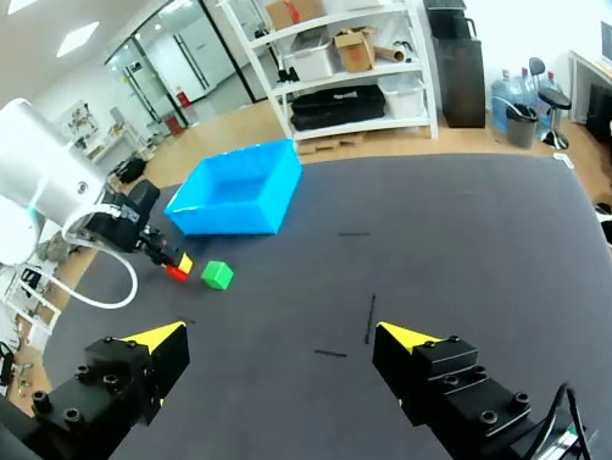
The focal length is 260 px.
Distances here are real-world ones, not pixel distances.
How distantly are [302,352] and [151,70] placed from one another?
15.918 feet

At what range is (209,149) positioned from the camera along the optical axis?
2760 mm

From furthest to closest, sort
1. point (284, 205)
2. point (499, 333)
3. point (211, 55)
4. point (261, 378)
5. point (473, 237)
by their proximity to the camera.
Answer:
point (211, 55) > point (284, 205) > point (473, 237) > point (261, 378) > point (499, 333)

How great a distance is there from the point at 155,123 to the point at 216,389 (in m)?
4.934

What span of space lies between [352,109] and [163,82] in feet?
11.693

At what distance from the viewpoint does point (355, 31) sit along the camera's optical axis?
4.192ft

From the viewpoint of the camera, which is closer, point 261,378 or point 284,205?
point 261,378

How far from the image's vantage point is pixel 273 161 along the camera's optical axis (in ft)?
1.587

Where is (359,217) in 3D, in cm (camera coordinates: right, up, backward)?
(7.6, 1.8, -36.8)

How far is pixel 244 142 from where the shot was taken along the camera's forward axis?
2.512m

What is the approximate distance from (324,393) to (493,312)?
19.8 cm

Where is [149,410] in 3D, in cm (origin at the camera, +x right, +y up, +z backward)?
(-5.2, -6.1, -5.9)

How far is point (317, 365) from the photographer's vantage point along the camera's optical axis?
24.7 cm

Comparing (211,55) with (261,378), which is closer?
(261,378)

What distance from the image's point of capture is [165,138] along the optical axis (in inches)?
160.05

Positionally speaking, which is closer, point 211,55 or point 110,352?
point 110,352

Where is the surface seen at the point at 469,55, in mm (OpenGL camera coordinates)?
(1084, 1134, -1130)

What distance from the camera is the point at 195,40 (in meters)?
2.806

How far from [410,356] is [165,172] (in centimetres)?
341.9

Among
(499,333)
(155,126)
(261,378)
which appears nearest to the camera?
(499,333)

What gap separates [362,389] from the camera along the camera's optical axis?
0.215m

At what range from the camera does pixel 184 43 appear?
2.828m

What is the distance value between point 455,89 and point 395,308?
180.0 centimetres
